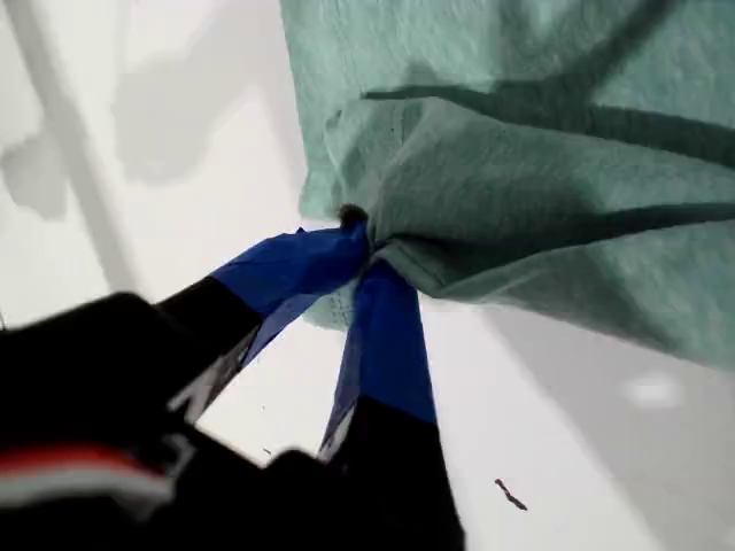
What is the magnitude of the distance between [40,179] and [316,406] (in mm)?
210

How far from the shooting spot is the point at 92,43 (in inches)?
9.54

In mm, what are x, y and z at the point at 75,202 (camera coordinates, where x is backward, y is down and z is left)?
(-305, -40, 155)

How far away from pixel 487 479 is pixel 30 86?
0.283m

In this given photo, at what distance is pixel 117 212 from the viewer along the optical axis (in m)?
0.281

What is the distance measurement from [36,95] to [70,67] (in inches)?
1.67

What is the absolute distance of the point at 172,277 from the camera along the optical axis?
0.273m

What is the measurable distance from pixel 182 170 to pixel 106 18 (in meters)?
0.067

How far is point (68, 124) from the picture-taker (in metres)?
0.279

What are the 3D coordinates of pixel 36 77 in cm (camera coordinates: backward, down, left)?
(-28.0, -9.8, 16.1)

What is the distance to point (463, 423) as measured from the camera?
189mm

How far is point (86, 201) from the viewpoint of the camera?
29.7cm

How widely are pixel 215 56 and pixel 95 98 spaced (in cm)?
8.6

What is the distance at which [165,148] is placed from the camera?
9.37 inches

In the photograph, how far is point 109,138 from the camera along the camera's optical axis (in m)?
0.261

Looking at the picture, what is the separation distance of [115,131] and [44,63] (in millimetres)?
55

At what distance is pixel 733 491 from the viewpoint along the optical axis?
0.143m

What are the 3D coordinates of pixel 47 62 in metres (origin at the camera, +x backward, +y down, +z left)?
(-0.269, -0.101, 0.150)
